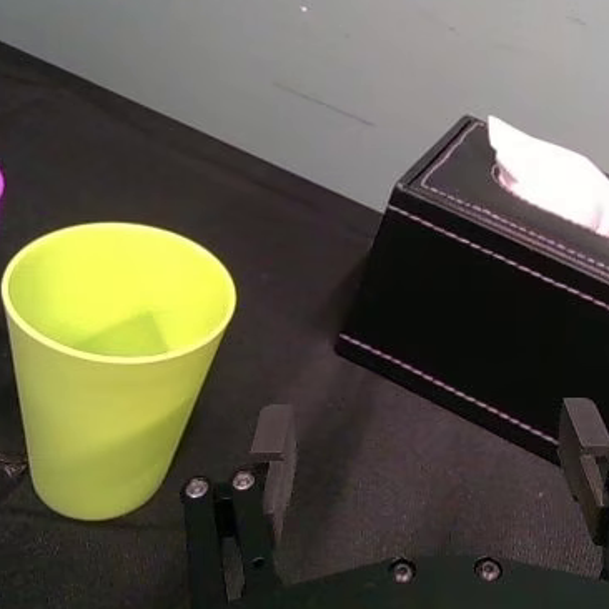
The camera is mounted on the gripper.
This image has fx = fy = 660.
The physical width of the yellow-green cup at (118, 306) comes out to 5.5 cm.
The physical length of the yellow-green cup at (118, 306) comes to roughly 9.3 cm.
